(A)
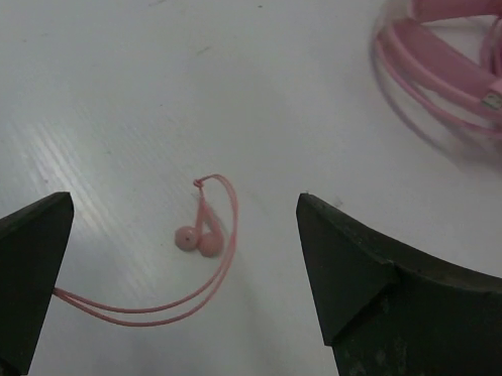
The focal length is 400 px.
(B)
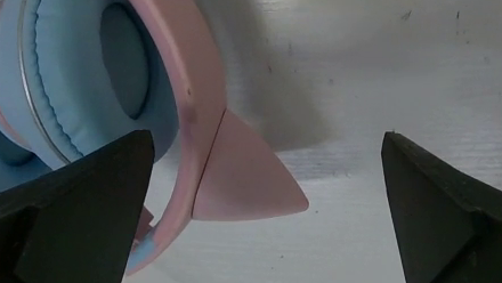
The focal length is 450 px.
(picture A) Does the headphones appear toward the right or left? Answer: right
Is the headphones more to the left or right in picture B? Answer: left
